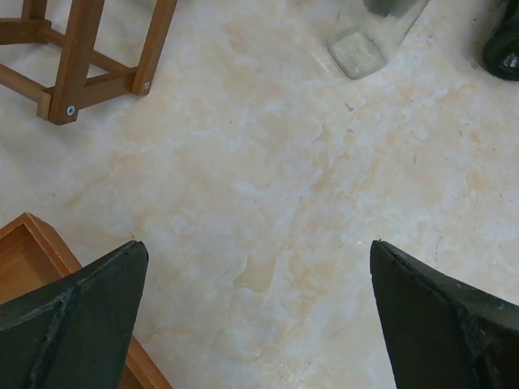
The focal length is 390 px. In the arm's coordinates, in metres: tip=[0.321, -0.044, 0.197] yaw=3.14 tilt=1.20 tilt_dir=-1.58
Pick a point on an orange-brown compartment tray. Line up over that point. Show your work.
Orange-brown compartment tray: at (23, 257)
Spot straight below the gripper: (250, 296)
Error right in the picture ≈ -0.185 m
Error up in the picture ≈ 0.028 m
Picture right, in the arm's axes = (cos(yaw), sin(yaw)) = (cos(3.14), sin(3.14)) = (-1.000, 0.002)
Picture up, in the arm's axes = (-sin(yaw), cos(yaw)) = (-0.002, -1.000)
Move = error right · picture right + error up · picture up = -0.185 · (-1.000, 0.002) + 0.028 · (-0.002, -1.000) = (0.185, -0.028) m
New position = tip + move = (0.321, -0.044) + (0.185, -0.028) = (0.506, -0.072) m
Length of the move = √(0.185² + (-0.028)²) = 0.187 m
Already lined up (within 0.02 m)? 0.187 ≥ 0.02, so no
